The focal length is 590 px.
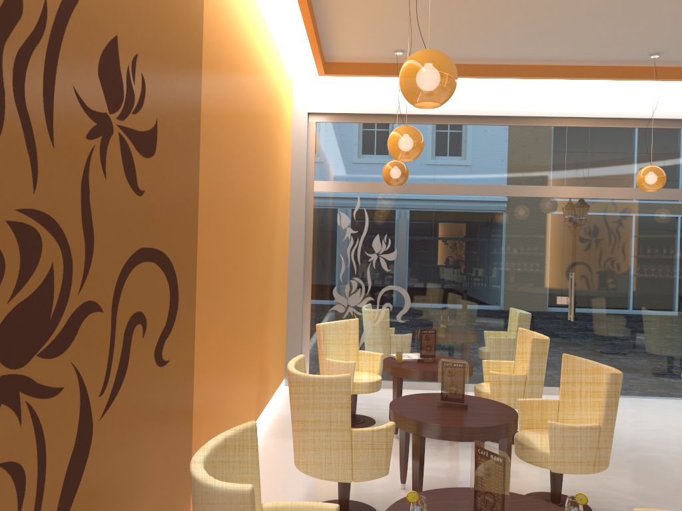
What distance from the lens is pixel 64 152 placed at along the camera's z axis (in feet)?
6.46

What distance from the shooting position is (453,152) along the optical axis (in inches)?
296

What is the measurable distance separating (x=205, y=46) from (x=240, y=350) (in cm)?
238

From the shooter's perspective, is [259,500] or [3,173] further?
[259,500]

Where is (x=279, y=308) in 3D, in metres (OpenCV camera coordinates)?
(-0.72, 0.62, 6.91)

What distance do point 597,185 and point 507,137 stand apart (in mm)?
1288

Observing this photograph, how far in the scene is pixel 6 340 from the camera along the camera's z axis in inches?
66.1

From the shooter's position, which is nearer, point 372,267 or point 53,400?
point 53,400

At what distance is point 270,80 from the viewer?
5891 mm

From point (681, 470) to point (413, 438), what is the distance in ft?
8.87

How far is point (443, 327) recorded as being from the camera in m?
7.54

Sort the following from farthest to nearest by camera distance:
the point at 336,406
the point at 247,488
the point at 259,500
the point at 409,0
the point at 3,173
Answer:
the point at 409,0 > the point at 336,406 > the point at 259,500 > the point at 247,488 > the point at 3,173

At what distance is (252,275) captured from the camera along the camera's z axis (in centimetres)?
522

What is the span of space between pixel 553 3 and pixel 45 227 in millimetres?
4913

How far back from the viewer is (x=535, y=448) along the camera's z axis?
3940 mm

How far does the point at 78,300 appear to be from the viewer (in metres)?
2.09

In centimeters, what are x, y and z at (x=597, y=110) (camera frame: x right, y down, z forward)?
(319, -180, 735)

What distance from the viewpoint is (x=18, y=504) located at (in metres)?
1.76

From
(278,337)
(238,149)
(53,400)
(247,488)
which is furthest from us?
(278,337)

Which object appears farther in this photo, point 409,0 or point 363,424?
point 363,424

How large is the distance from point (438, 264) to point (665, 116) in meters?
3.34

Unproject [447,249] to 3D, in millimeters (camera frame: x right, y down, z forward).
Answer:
(1363, -81, 7529)

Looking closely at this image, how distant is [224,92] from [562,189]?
4954mm
